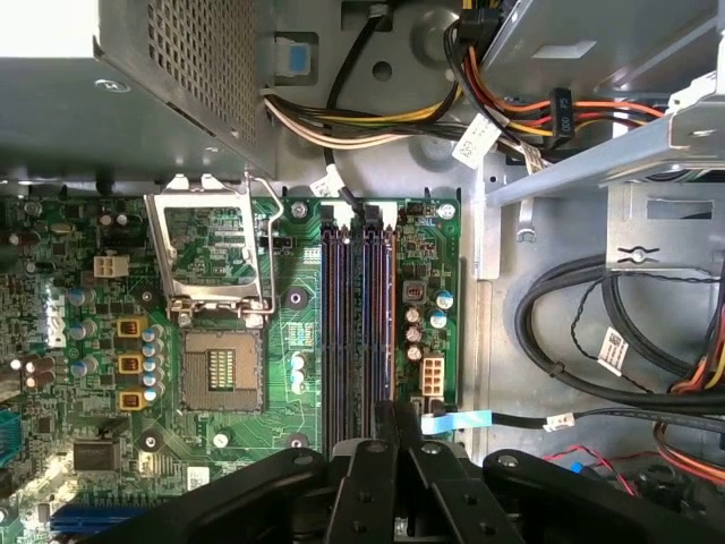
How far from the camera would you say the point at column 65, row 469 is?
Maybe 229 millimetres.
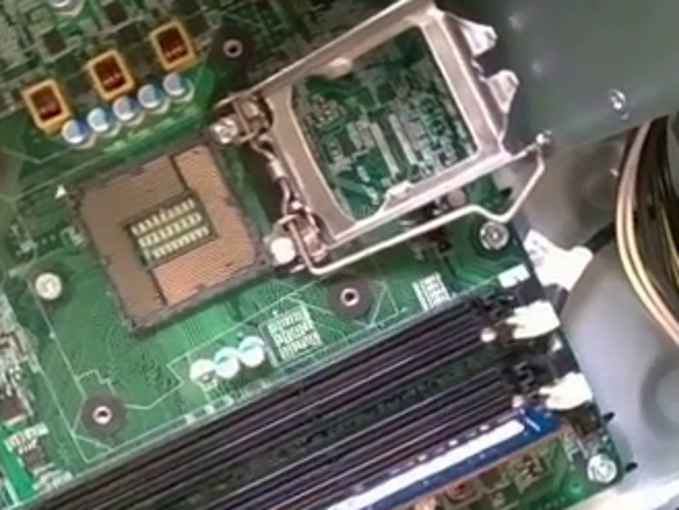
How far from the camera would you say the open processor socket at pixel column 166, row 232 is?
Maybe 220 millimetres.
